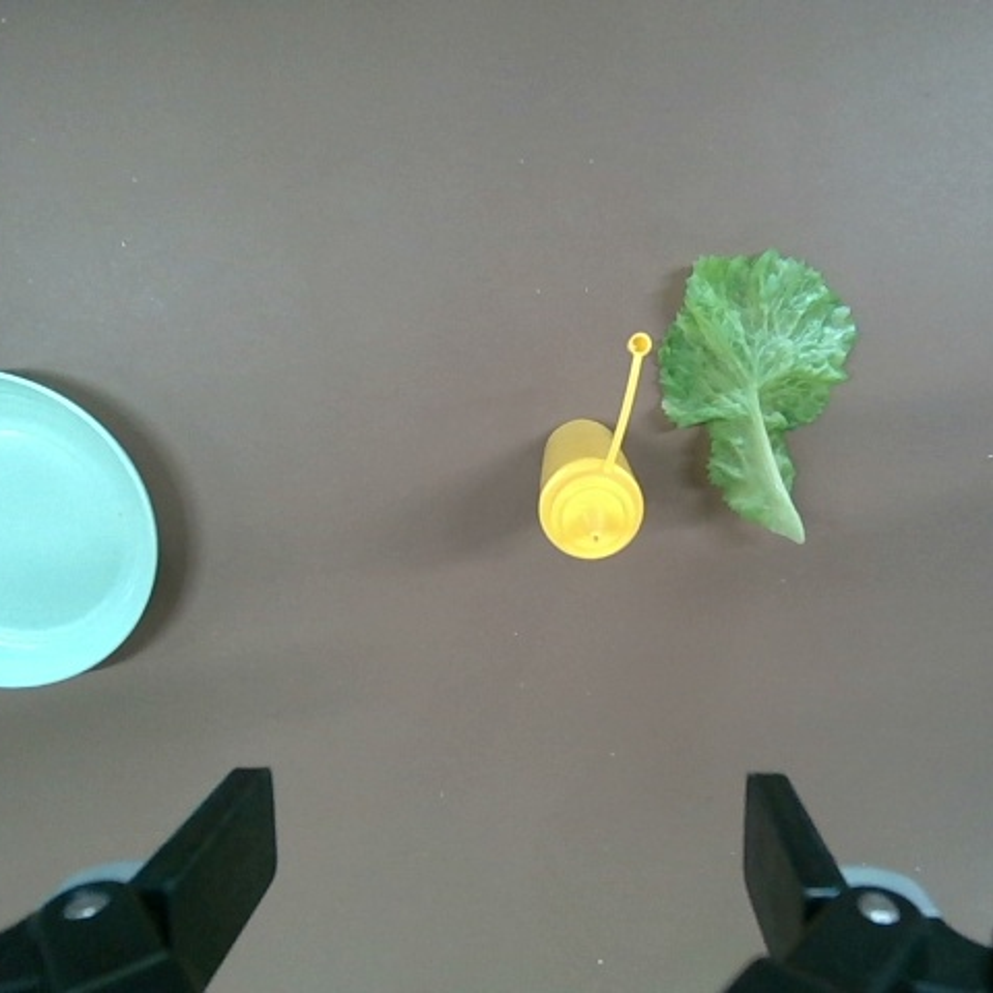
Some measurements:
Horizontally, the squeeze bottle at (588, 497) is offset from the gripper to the right.
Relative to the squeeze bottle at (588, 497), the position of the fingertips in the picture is lower.
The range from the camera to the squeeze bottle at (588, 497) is 35.1 centimeters.
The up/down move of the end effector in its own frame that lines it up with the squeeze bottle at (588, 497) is 3.9 centimeters up.
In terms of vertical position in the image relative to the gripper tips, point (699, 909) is further down.
